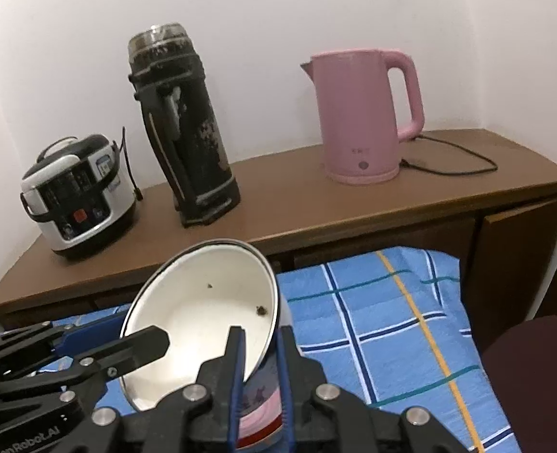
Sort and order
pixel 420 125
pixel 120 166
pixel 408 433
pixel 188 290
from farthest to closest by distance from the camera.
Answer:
1. pixel 120 166
2. pixel 420 125
3. pixel 188 290
4. pixel 408 433

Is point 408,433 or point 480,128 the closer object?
point 408,433

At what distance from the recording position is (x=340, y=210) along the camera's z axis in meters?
0.435

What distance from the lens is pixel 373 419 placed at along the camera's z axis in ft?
0.215

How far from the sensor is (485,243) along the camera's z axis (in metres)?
0.430

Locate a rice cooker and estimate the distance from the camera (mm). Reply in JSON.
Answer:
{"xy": [78, 202], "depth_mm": 432}

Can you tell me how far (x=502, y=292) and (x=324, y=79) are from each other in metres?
0.555

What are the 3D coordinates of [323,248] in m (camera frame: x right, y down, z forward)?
(0.066, 0.032, 0.425)

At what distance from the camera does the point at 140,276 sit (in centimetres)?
41.2

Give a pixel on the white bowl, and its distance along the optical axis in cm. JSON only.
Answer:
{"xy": [198, 317], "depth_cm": 17.8}

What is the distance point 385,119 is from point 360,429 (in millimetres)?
488

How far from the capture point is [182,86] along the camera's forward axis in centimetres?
39.0

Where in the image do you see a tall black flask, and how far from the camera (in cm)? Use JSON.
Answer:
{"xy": [188, 134], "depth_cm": 42.2}

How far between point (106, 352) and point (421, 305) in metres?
0.307

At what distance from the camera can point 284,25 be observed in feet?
1.963

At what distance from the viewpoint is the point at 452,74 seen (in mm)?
668

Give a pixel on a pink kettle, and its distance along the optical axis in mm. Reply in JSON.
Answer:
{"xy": [362, 114], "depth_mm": 448}

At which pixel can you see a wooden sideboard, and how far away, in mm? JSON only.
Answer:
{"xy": [362, 206], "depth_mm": 430}

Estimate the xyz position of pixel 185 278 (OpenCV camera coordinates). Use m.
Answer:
(-0.060, 0.033, 0.182)

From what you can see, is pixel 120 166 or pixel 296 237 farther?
pixel 120 166

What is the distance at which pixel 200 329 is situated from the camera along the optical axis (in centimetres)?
17.4

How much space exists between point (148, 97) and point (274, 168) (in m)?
0.340
